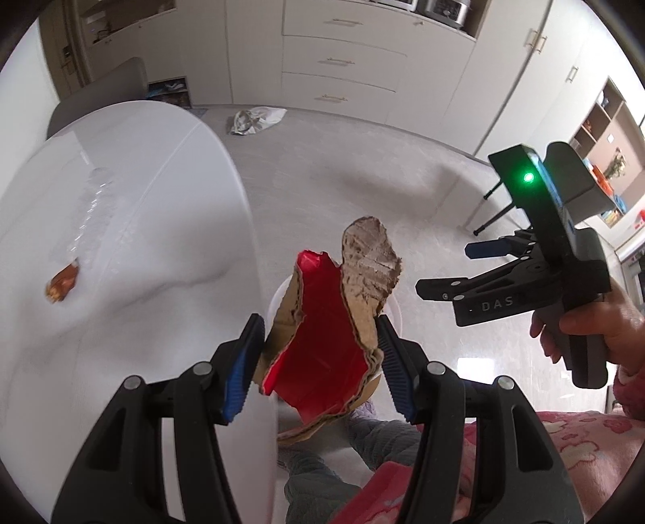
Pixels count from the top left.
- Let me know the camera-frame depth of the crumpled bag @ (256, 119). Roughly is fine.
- Roughly 5 ft.
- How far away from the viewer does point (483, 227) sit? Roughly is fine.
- Point (483, 227) sits about 4 ft away.
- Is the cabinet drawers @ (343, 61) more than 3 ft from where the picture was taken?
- yep
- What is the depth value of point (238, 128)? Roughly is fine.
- Looks like 5 ft.
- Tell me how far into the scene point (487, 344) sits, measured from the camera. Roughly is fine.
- Approximately 3 ft.
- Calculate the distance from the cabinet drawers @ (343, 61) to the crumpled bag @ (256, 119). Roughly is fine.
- Approximately 2 ft.
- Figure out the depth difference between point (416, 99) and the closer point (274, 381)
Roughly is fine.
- Point (416, 99) is 4 ft farther back.
